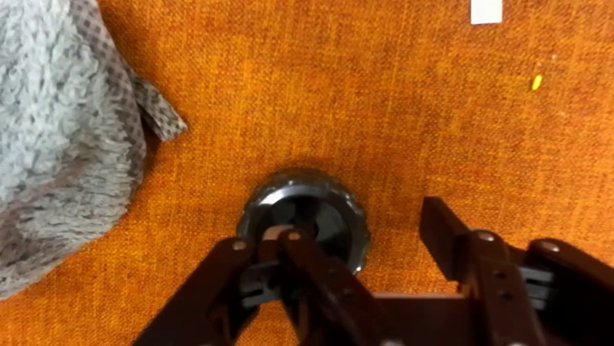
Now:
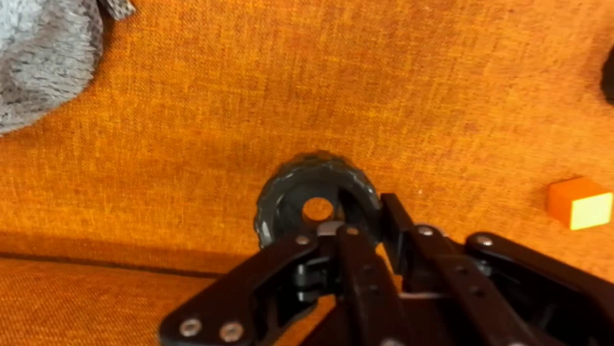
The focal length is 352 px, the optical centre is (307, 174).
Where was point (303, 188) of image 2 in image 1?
moved
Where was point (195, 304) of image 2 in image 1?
on the gripper
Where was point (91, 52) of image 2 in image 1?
[128, 183]
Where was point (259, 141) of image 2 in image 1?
hidden
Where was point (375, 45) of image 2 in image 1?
[495, 159]
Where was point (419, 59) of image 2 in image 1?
[556, 174]
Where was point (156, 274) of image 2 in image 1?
out of view
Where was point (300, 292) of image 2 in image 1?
on the gripper
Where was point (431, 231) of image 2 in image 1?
on the gripper
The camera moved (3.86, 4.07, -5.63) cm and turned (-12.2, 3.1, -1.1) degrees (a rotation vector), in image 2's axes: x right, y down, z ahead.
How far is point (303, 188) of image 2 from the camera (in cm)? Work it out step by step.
In image 1: it moved, so can't triangulate
Depth by eye ≈ 16.9 cm
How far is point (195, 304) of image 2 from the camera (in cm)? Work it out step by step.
In image 1: it moves with the camera, so can't triangulate
Depth by eye ≈ 9.0 cm
